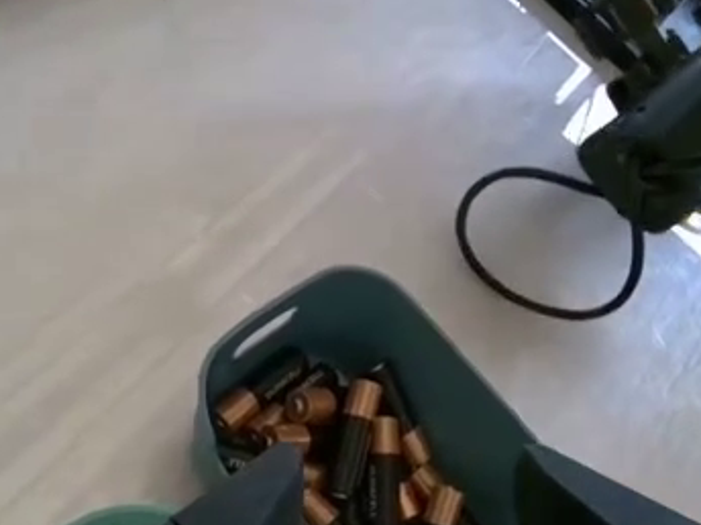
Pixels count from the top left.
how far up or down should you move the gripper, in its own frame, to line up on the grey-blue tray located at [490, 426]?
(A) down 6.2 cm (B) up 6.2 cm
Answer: (A) down 6.2 cm
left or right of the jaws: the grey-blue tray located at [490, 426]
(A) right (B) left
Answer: (A) right
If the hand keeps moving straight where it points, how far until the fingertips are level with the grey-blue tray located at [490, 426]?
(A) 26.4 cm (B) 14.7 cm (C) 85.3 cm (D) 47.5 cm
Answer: (B) 14.7 cm
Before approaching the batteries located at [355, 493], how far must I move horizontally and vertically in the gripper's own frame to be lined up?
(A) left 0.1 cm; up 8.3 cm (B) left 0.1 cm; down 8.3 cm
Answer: (B) left 0.1 cm; down 8.3 cm
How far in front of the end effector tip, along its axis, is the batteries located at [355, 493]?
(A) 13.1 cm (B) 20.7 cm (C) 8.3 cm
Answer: (A) 13.1 cm
